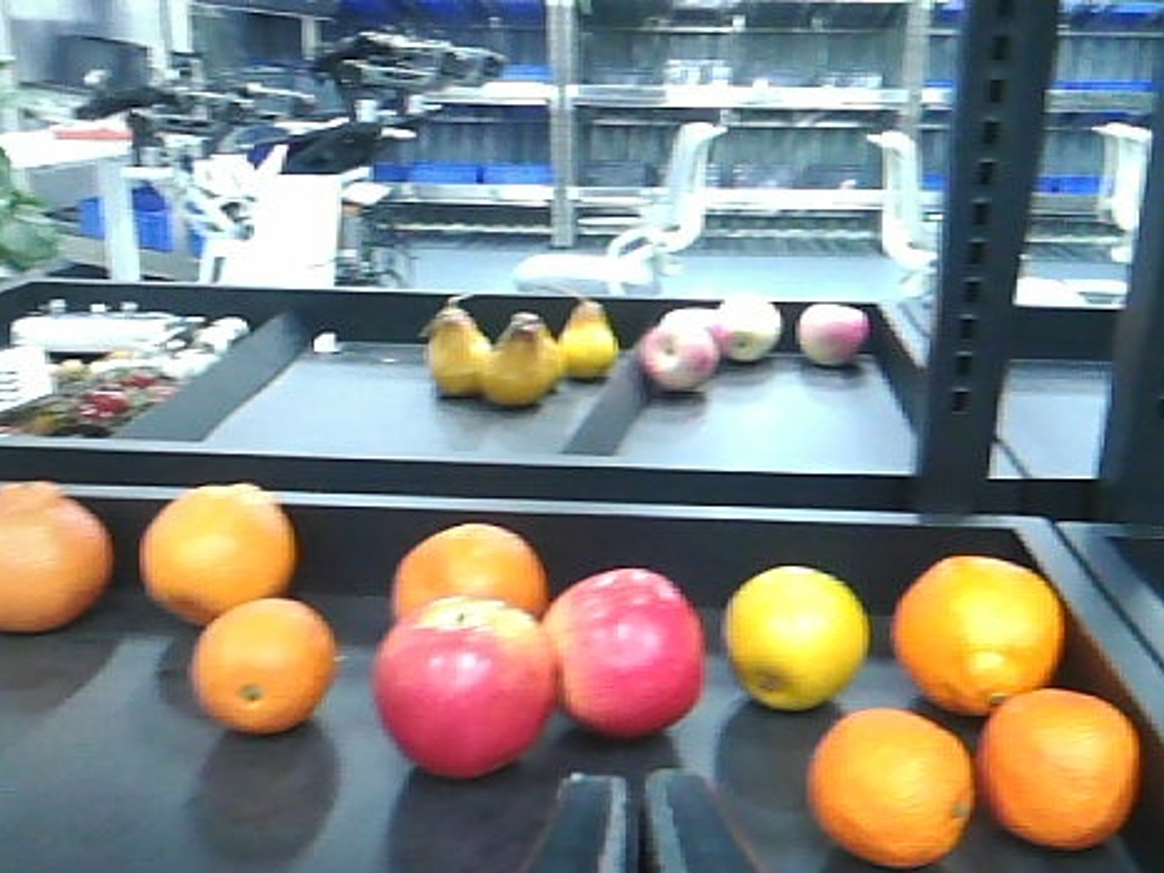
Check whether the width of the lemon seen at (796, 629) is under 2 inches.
no
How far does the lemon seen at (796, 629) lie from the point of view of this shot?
0.695 meters from the camera.
